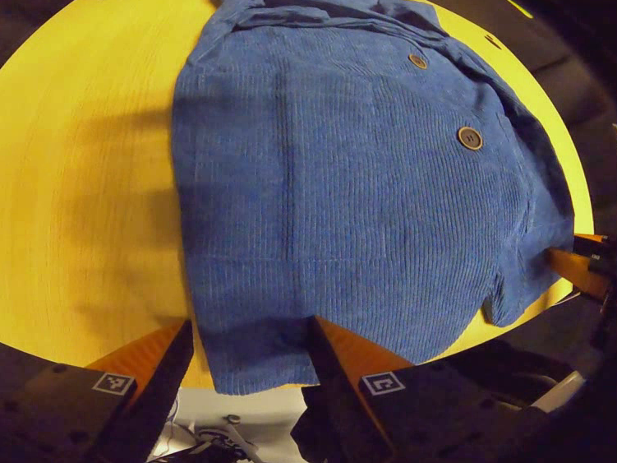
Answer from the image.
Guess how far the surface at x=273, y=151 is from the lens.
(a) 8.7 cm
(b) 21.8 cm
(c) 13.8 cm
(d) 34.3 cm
c
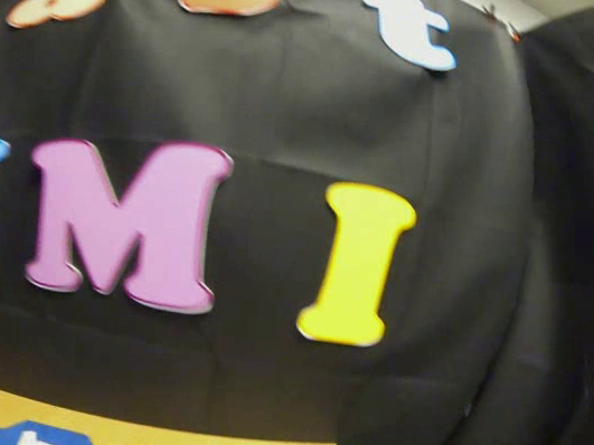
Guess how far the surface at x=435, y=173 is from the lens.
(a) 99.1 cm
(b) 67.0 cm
b
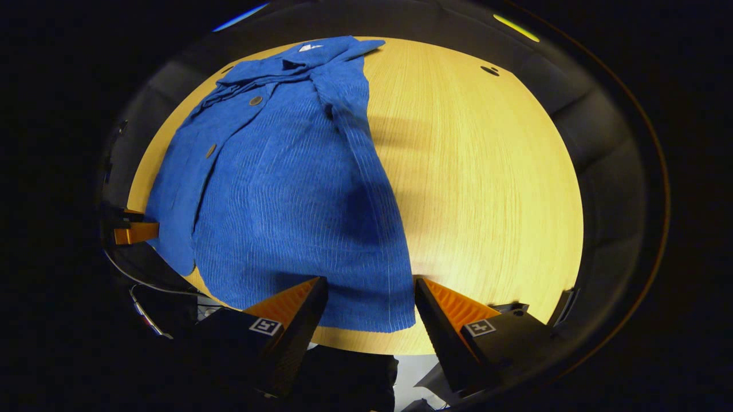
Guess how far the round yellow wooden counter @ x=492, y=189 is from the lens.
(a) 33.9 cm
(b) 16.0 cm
b
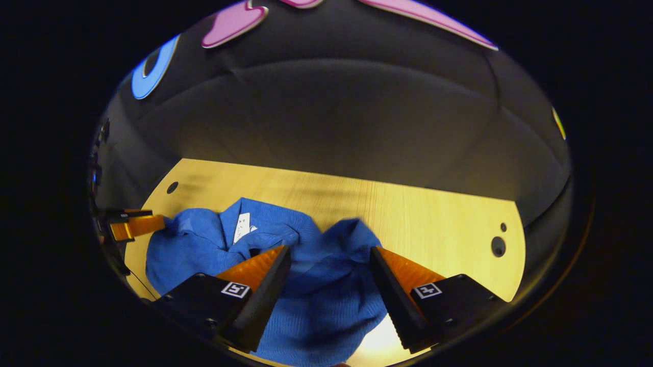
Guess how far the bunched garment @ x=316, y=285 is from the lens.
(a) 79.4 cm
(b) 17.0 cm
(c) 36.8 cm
b
